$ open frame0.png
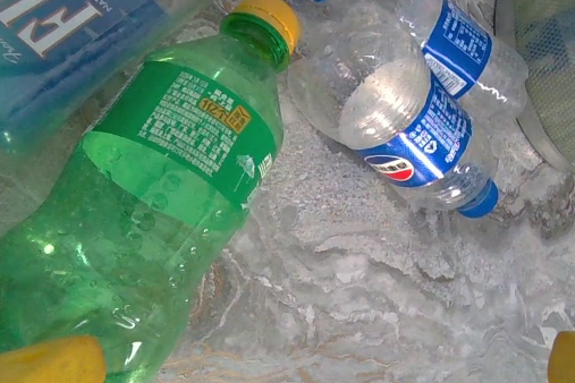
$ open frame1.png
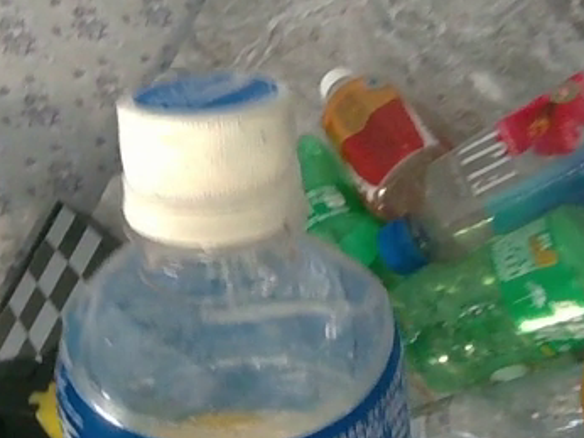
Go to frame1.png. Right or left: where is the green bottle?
Right.
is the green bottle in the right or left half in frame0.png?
Left.
